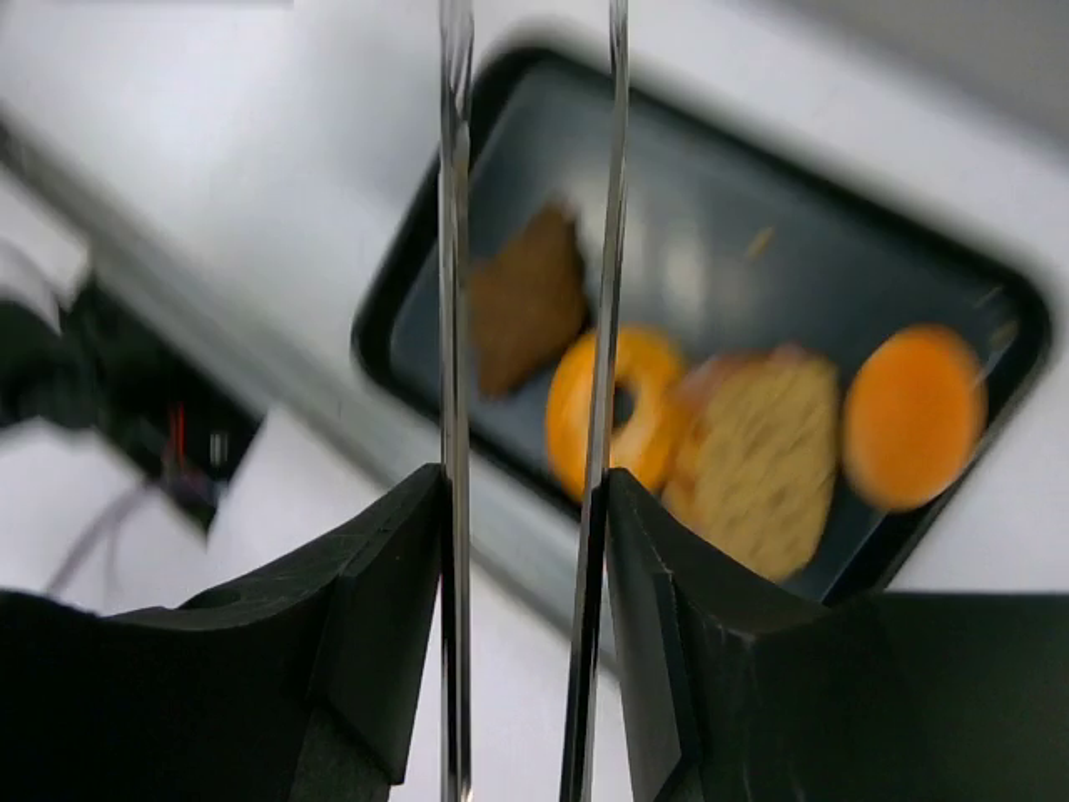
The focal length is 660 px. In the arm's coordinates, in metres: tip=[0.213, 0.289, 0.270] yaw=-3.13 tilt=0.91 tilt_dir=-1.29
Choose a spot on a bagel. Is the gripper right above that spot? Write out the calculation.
Bagel: at (643, 410)
Where the gripper would land: (665, 430)
Gap right in the image ≈ -0.012 m
Gap up in the image ≈ 0.010 m
Image right, in the arm's axes = (cos(yaw), sin(yaw)) = (cos(-3.13), sin(-3.13)) = (-1.000, -0.012)
Image up, in the arm's axes = (-sin(yaw), cos(yaw)) = (0.012, -1.000)
Move = gap right × image right + gap up × image up = -0.012 × (-1.000, -0.012) + 0.010 × (0.012, -1.000) = (0.012, -0.010) m
Goal = tip + move = (0.213, 0.289) + (0.012, -0.010) = (0.225, 0.279) m
Length of the move = √(0.012² + (-0.010)²) = 0.016 m
Lined up (within 0.02 m)? 0.016 < 0.02, so yes
